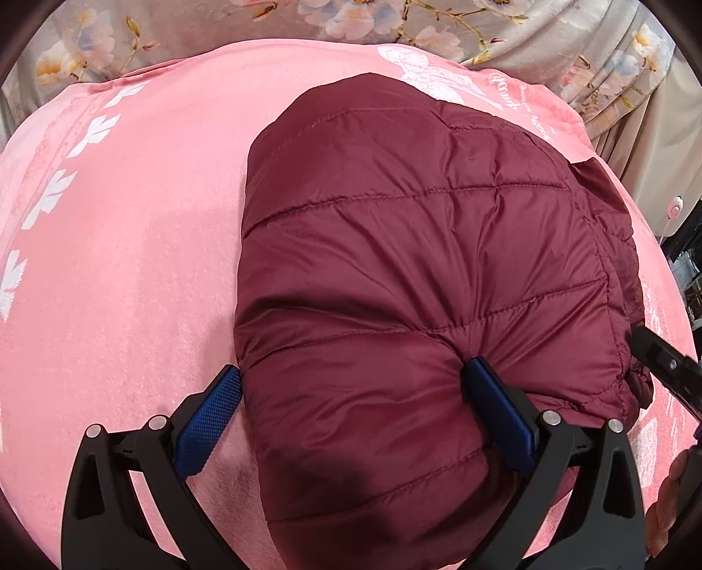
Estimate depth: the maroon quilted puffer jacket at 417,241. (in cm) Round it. 11
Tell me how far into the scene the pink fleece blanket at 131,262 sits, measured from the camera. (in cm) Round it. 16
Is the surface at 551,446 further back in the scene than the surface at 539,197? no
